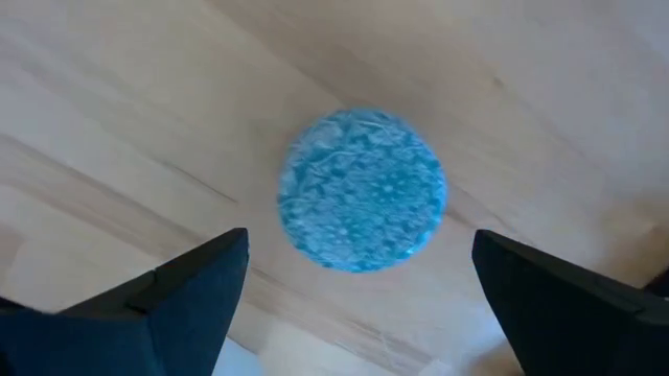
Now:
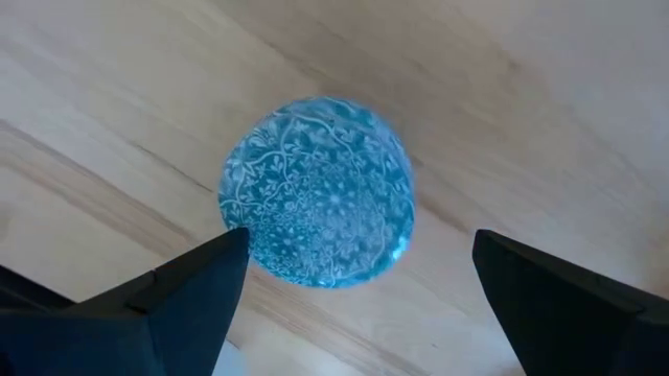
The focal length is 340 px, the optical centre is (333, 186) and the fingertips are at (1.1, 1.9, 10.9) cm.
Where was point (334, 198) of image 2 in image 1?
[387, 187]
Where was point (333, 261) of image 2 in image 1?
[382, 244]
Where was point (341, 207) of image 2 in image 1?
[392, 195]
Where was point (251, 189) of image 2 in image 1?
[316, 187]
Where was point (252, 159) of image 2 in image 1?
[318, 159]
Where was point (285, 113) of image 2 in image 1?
[336, 121]
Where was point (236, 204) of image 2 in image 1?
[299, 202]
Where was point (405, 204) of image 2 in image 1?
[440, 188]
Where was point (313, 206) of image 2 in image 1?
[368, 197]
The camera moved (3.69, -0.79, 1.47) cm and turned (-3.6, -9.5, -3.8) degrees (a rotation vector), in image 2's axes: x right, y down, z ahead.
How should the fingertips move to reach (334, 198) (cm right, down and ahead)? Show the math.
In image 1: (387, 187)
Lens distortion: small
Corrected for the turn = (387, 187) rotated by (3.6, 9.5, 3.8) degrees = (448, 171)
Parallax in x = 448 - 334 = 114 px
Pixels from centre = 448 - 333 = 115 px
Depth = (focal length * move right - pixels from centre * move ahead) / parallax = (340 * 3.69 - 115 * 1.47) / 114 = (1254.6 - 169.05) / 114 = 1085.55 / 114 = 9.5 cm
Right of the camera = (x - centre x) * depth / focal length = (334 - 333) * 9.5 / 340 = 0.0 cm
Down from the camera = (y - centre y) * depth / focal length = (198 - 186) * 9.5 / 340 = 0.3 cm
Offset = (right, down, depth) - fingertips = (0.0, 0.3, 9.5) - (1.1, 1.9, 10.9) = (-1.1, -1.6, -1.4) cm
Between the fingers? no
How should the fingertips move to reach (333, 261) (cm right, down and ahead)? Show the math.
In image 1: (382, 244)
Lens distortion: small
Corrected for the turn = (382, 244) rotated by (3.6, 9.5, 3.8) degrees = (437, 229)
Parallax in x = 437 - 333 = 104 px
Pixels from centre = 437 - 333 = 104 px
Depth = (focal length * move right - pixels from centre * move ahead) / parallax = (340 * 3.69 - 104 * 1.47) / 104 = (1254.6 - 152.88) / 104 = 1101.72 / 104 = 10.6 cm
Right of the camera = (x - centre x) * depth / focal length = (333 - 333) * 10.6 / 340 = 0.0 cm
Down from the camera = (y - centre y) * depth / focal length = (261 - 186) * 10.6 / 340 = 2.3 cm
Offset = (right, down, depth) - fingertips = (0.0, 2.3, 10.6) - (1.1, 1.9, 10.9) = (-1.1, 0.4, -0.3) cm
Between the fingers? yes
